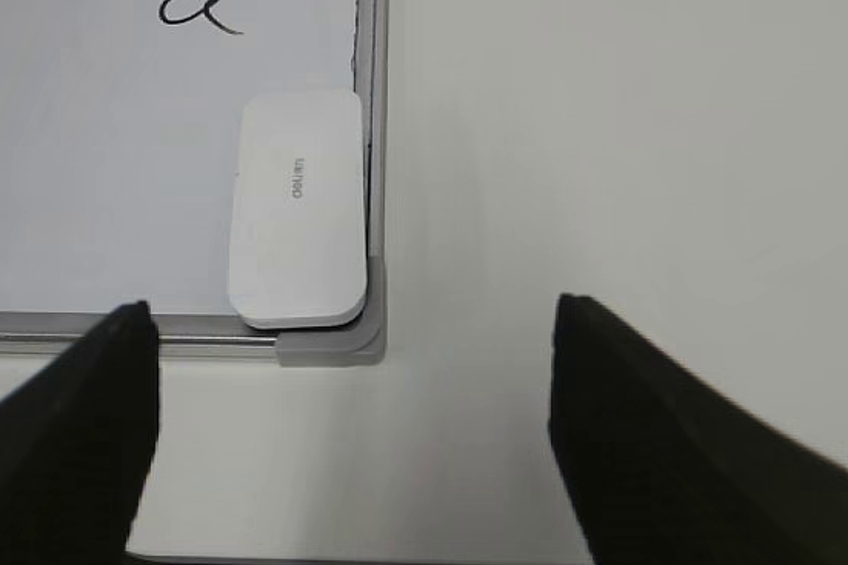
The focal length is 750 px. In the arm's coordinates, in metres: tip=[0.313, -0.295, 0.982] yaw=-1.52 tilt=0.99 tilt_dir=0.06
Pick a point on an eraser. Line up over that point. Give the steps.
Eraser: pixel (297, 210)
Spot straight below the gripper: (356, 543)
Offset right in the picture ~ -0.024 m
Offset up in the picture ~ 0.134 m
Picture right, in the arm's axes = (cos(yaw), sin(yaw)) = (cos(-1.52), sin(-1.52)) = (0.051, -0.999)
Picture up, in the arm's axes = (-sin(yaw), cos(yaw)) = (0.999, 0.051)
Move = offset right * picture right + offset up * picture up = -0.024 * (0.051, -0.999) + 0.134 * (0.999, 0.051) = (0.133, 0.031) m
New position = tip + move = (0.313, -0.295) + (0.133, 0.031) = (0.446, -0.264) m
Distance to move = sqrt(0.133**2 + 0.031**2) = 0.137 m
Lined up already (within 0.02 m)? 0.137 >= 0.02, so no
